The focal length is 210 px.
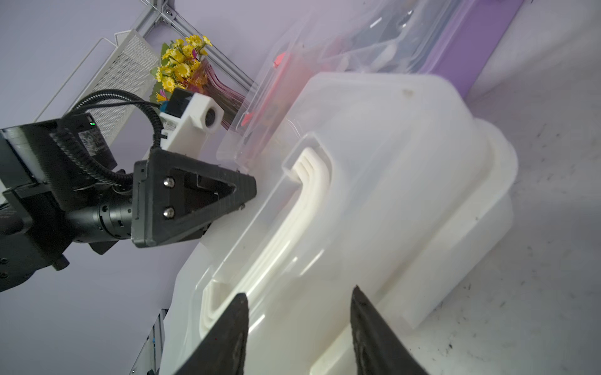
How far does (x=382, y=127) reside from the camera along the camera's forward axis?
0.331 ft

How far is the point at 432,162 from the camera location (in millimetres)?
90

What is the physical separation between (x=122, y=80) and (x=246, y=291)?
0.598 meters

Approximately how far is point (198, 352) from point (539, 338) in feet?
0.572

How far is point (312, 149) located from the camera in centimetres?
11.6

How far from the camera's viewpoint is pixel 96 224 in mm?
202

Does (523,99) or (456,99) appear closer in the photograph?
(456,99)

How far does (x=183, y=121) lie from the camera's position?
19.8 centimetres

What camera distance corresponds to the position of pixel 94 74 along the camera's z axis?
0.553 metres

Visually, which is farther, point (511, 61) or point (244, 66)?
point (244, 66)

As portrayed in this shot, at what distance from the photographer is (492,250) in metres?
0.145

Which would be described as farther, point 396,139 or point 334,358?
point 334,358

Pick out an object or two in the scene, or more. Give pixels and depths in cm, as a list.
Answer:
- lid (373, 162): 9.5 cm
- handle (289, 230): 10.4 cm

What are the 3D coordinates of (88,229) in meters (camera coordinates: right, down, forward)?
(-0.201, 0.041, 0.203)

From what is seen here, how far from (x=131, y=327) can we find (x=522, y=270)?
854mm

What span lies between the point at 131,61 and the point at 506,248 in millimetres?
701

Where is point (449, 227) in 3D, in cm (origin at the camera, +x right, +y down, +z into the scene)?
(7.6, 2.0, 10.4)

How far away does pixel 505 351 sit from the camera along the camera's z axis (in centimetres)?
12.2
